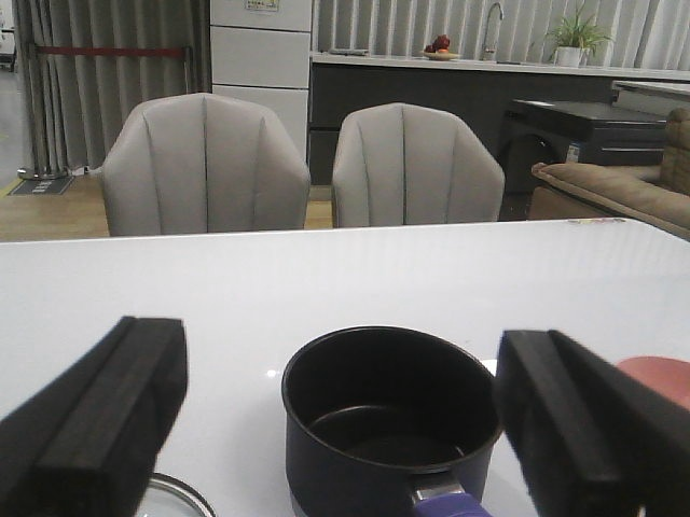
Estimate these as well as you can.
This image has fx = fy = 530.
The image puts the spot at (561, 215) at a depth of 1.8 m.
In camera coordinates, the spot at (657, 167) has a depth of 2.1 m.
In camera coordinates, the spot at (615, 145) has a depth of 2.0 m.
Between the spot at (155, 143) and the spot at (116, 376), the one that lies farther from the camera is the spot at (155, 143).
